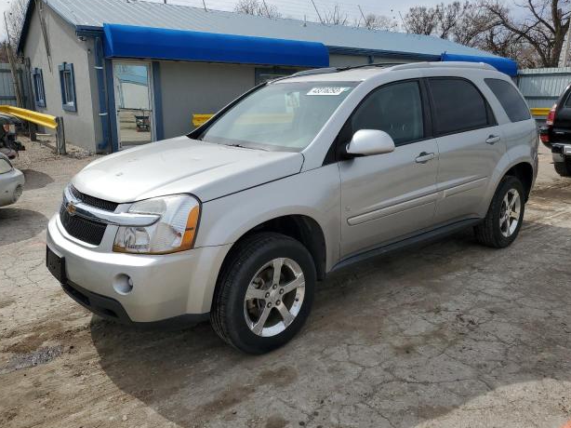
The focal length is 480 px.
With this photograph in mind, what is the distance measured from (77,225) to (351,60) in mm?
15507

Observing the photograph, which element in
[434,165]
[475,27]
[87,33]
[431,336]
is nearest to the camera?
[431,336]

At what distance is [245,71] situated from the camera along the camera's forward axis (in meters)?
14.4

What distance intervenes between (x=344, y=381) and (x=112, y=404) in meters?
1.33

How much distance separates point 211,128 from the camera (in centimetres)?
427

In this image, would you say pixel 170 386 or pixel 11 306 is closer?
pixel 170 386

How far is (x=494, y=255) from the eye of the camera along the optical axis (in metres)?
4.95

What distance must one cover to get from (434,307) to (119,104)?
1102 centimetres

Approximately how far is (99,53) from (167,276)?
1092cm

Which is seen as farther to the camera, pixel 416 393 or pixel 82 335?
pixel 82 335

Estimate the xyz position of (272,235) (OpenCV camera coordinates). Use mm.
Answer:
(-80, 139, 3069)

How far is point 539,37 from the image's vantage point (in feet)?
123

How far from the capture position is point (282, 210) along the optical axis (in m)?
3.04

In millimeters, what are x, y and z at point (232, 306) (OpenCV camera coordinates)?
(-316, 547, 2845)

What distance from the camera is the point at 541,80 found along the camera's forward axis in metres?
21.9

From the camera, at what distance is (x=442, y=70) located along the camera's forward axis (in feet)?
14.2

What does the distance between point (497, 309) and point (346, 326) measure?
1235 mm

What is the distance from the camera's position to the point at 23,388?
286 cm

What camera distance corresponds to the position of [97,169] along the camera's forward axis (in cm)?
338

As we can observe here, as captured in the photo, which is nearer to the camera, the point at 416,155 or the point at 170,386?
the point at 170,386

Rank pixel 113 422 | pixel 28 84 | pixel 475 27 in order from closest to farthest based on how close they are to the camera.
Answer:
pixel 113 422 < pixel 28 84 < pixel 475 27

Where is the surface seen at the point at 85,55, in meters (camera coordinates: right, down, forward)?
(-5.01, -3.96, 12.00)

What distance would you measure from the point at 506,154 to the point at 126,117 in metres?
10.7
